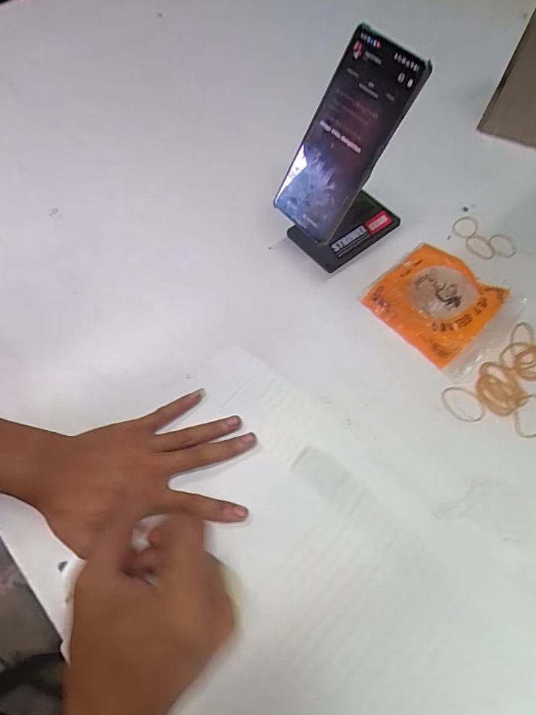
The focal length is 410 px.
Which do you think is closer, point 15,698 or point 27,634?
point 15,698

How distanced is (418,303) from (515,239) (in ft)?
0.570

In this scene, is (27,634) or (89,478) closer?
(89,478)

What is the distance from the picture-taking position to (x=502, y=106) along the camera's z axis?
0.532 metres

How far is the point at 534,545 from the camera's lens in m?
0.334

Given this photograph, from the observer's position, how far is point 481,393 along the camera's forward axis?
399 millimetres

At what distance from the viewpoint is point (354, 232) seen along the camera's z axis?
0.483 meters

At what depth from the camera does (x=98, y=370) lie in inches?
22.98

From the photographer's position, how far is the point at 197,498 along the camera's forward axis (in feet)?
1.113

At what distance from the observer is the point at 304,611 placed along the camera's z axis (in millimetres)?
302

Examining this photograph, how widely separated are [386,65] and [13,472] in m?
0.433

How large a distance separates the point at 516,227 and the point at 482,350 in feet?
0.626

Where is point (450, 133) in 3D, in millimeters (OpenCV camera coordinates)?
(292, -360, 660)

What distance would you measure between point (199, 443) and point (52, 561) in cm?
15.1

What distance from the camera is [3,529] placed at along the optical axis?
349 mm

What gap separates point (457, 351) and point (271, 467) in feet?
0.707

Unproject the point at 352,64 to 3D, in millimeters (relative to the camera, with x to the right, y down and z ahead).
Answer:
(70, -245, 343)

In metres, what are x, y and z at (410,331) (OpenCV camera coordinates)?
(0.146, -0.026, 0.419)

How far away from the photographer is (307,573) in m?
0.315

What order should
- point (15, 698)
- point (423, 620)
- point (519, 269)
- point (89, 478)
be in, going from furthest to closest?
point (519, 269) → point (15, 698) → point (89, 478) → point (423, 620)

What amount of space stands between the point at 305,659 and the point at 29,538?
0.795ft

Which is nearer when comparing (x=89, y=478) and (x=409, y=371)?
(x=89, y=478)

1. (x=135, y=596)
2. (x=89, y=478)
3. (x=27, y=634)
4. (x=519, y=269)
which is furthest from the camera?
(x=519, y=269)
